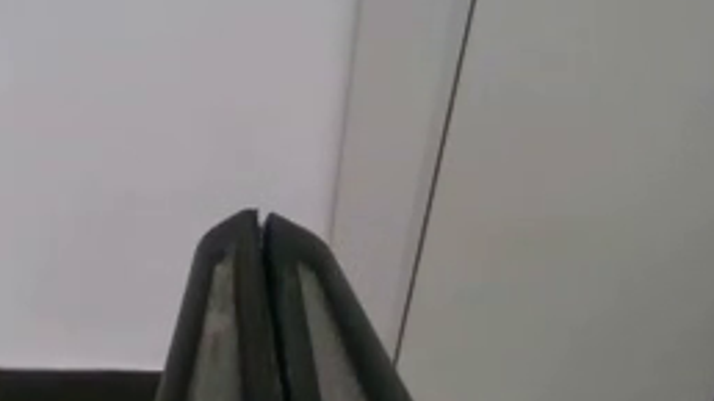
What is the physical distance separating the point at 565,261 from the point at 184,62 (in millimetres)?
406

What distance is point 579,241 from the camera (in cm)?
66.8

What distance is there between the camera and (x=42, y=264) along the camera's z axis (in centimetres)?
97.4

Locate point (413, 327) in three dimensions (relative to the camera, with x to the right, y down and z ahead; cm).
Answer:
(3.9, 9.6, 69.2)

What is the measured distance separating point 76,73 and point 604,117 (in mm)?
493

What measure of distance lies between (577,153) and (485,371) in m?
0.203

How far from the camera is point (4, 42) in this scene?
0.826 m

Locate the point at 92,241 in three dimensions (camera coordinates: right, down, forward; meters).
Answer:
(-0.293, 0.045, 0.967)

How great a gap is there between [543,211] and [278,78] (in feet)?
1.120

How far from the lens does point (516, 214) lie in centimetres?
64.3

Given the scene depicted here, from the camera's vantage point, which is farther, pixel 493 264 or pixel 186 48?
pixel 186 48

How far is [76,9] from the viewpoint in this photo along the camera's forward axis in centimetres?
82.0

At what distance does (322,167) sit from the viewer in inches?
37.58

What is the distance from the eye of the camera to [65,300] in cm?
100.8

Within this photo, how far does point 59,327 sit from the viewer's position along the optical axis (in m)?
1.032

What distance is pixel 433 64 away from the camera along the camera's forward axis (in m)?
0.571

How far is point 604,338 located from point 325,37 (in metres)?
0.370

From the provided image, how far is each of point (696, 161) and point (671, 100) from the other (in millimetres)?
56

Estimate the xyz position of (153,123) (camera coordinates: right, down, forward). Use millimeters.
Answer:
(-206, -78, 897)
